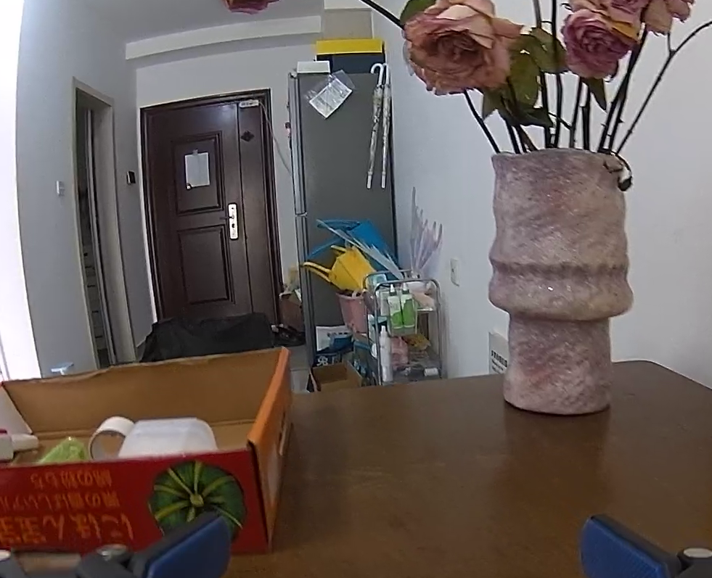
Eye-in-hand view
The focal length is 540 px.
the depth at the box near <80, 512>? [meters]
0.283 meters
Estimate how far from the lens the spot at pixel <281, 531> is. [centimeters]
31.9 centimeters
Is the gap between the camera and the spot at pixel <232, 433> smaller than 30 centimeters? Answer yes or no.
No
